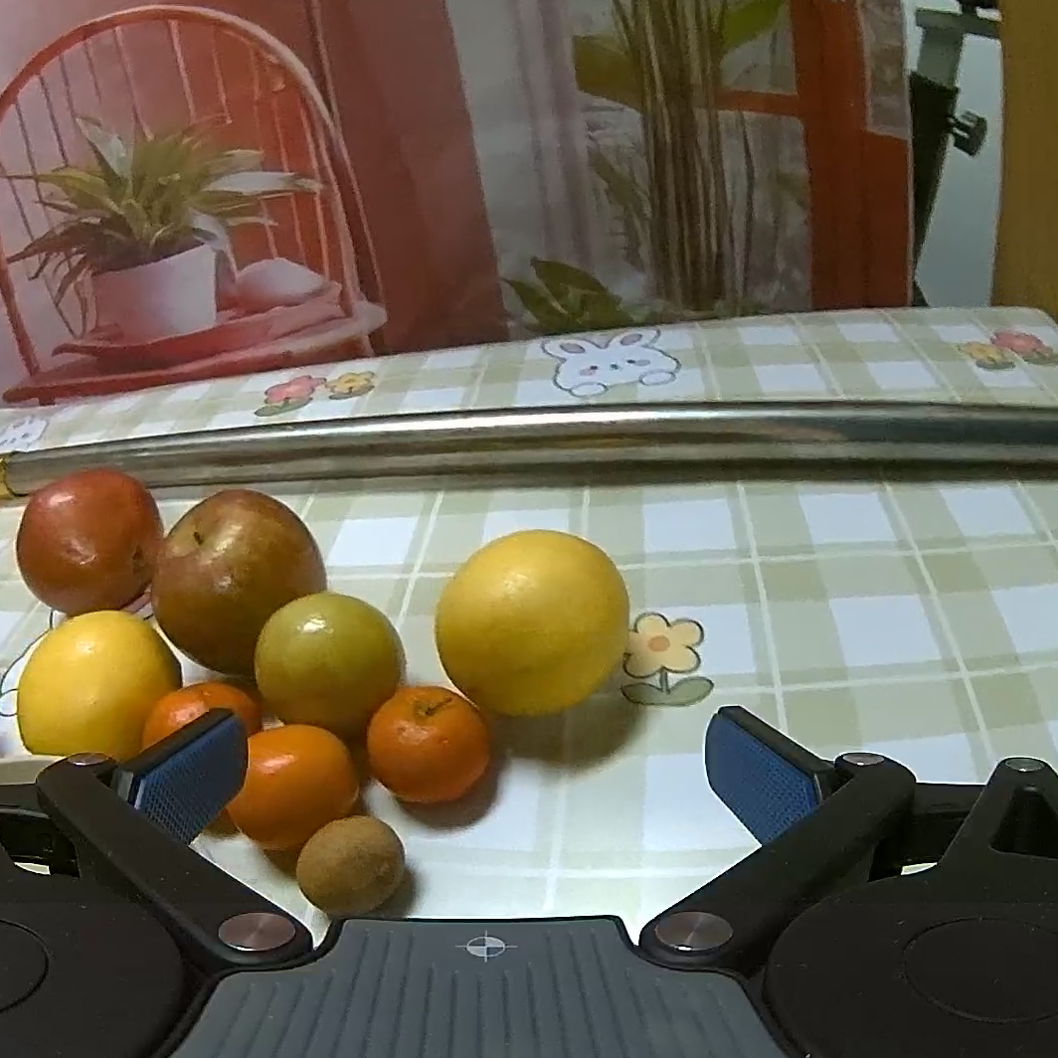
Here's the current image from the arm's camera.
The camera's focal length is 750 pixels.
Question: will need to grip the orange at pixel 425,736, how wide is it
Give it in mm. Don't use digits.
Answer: thirty-six millimetres

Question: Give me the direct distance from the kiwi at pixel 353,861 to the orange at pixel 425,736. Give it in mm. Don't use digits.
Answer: forty-three millimetres

